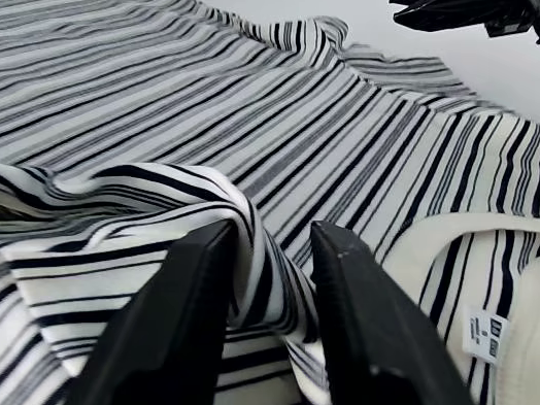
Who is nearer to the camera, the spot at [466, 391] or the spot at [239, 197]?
The spot at [466, 391] is in front.

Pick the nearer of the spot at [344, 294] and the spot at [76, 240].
The spot at [344, 294] is in front.

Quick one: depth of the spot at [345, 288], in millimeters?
I'd estimate 63 millimeters.

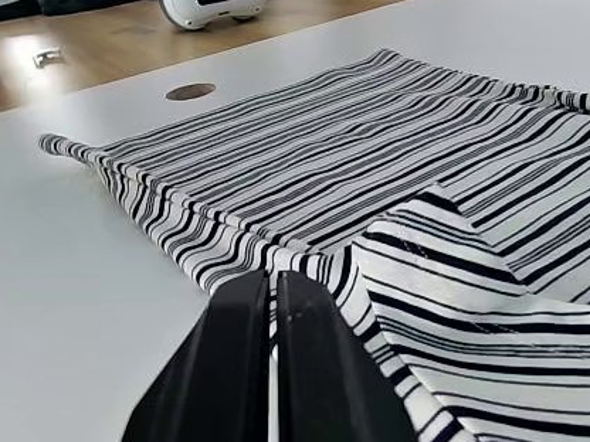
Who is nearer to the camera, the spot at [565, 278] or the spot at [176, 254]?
The spot at [565, 278] is in front.

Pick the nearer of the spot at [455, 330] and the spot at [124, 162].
The spot at [455, 330] is in front.

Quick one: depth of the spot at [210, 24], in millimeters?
I'd estimate 768 millimeters.

